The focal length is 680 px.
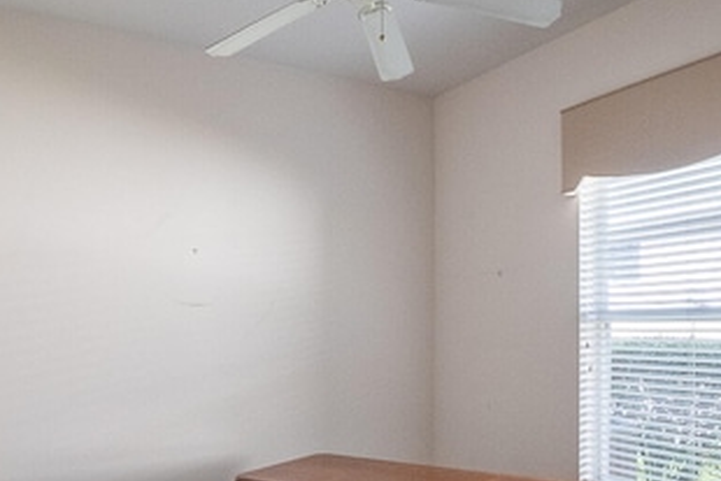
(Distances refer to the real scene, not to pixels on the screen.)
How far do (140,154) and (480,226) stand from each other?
182cm

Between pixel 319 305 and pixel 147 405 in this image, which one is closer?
pixel 147 405

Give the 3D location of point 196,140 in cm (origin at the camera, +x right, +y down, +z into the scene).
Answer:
(-82, -48, 349)

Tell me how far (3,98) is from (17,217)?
51cm

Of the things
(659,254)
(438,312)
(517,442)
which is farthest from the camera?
(438,312)

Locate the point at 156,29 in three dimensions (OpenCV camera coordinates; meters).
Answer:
(-0.95, -0.96, 3.32)

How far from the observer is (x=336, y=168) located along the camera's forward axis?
391 centimetres

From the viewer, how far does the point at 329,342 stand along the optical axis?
3.75 meters

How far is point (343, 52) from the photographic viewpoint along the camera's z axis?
3624mm

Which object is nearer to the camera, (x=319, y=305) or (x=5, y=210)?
(x=5, y=210)

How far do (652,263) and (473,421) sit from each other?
136cm

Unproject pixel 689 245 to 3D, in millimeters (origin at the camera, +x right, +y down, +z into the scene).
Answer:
(1330, 32, 2791)

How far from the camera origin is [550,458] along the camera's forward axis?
324 cm

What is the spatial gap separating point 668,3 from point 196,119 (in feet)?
7.14

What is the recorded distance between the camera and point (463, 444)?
3775 mm

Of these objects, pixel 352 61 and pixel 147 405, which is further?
pixel 352 61

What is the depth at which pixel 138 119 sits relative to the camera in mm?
3347

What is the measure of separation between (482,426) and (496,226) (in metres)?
1.10

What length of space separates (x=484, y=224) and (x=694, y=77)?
1.31m

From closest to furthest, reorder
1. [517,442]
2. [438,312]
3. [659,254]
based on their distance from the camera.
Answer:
1. [659,254]
2. [517,442]
3. [438,312]

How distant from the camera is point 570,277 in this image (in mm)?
3258

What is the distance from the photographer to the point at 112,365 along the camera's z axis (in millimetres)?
3113

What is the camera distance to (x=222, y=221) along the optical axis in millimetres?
3503
